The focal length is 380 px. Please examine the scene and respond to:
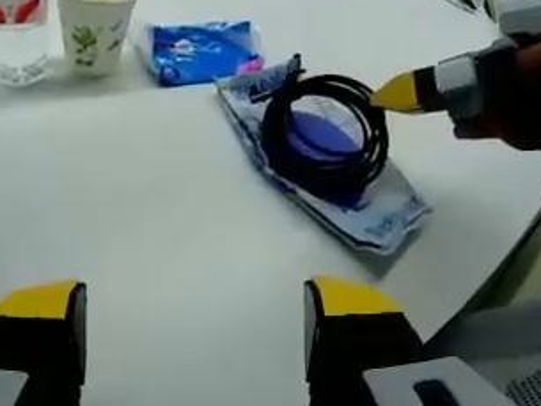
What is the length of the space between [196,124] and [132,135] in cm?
5.7

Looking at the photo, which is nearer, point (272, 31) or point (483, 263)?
point (483, 263)

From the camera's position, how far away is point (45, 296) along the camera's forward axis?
0.297 feet

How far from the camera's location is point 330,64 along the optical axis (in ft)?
1.534

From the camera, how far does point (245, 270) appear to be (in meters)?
0.245

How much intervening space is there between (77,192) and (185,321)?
113 mm

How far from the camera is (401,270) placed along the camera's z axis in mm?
290

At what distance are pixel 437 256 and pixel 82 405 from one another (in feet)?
0.951

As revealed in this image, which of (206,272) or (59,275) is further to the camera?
(206,272)

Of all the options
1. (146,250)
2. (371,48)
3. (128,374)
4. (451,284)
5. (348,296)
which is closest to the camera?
(348,296)

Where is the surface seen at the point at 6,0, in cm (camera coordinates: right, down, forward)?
(-19.3, -14.3, 19.6)

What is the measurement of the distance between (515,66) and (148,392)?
11.92 inches

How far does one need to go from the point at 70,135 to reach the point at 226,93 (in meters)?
0.149

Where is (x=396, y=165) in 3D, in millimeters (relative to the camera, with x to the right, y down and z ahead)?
(131, -33, 374)

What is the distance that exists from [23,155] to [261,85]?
22.5cm

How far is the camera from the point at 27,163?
0.226 meters

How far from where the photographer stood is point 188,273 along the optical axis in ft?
0.750

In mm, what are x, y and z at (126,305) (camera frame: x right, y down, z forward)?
(-79, 62, 201)

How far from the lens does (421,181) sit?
37.2 cm

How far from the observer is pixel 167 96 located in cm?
32.1

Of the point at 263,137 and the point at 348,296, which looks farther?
the point at 263,137

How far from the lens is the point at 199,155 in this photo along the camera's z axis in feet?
0.957

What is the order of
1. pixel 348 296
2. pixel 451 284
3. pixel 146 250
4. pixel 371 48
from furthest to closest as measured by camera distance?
pixel 371 48, pixel 451 284, pixel 146 250, pixel 348 296
